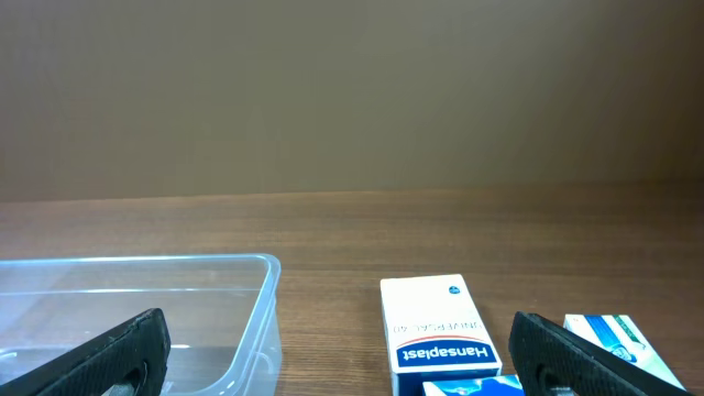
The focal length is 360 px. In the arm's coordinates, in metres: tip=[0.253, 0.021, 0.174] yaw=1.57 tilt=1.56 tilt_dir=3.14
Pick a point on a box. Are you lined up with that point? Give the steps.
Box: pixel (438, 341)
Spot straight below the gripper: below the picture
Error right in the picture ≈ 0.060 m
Error up in the picture ≈ 0.134 m
Picture right, in the arm's axes = (cos(yaw), sin(yaw)) = (cos(1.57), sin(1.57)) = (0.001, 1.000)
Picture up, in the arm's axes = (-sin(yaw), cos(yaw)) = (-1.000, 0.001)
Move = error right × picture right + error up × picture up = 0.060 × (0.001, 1.000) + 0.134 × (-1.000, 0.001) = (-0.134, 0.060) m
Target = tip + move = (0.253, 0.021) + (-0.134, 0.060) = (0.119, 0.081) m
Distance to move = √((-0.134)² + 0.060²) = 0.147 m
Lined up (within 0.02 m)? 0.147 ≥ 0.02, so no
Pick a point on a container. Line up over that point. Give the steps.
Container: pixel (69, 297)
Spot straight below the gripper: below the picture
Error right in the picture ≈ -0.261 m
Error up in the picture ≈ 0.177 m
Picture right, in the arm's axes = (cos(yaw), sin(yaw)) = (cos(1.57), sin(1.57)) = (0.001, 1.000)
Picture up, in the arm's axes = (-sin(yaw), cos(yaw)) = (-1.000, 0.001)
Move = error right × picture right + error up × picture up = -0.261 × (0.001, 1.000) + 0.177 × (-1.000, 0.001) = (-0.177, -0.261) m
Target = tip + move = (0.253, 0.021) + (-0.177, -0.261) = (0.076, -0.240) m
Distance to move = √((-0.177)² + (-0.261)²) = 0.315 m
Lined up to begin with (within 0.02 m)? 0.315 ≥ 0.02, so no
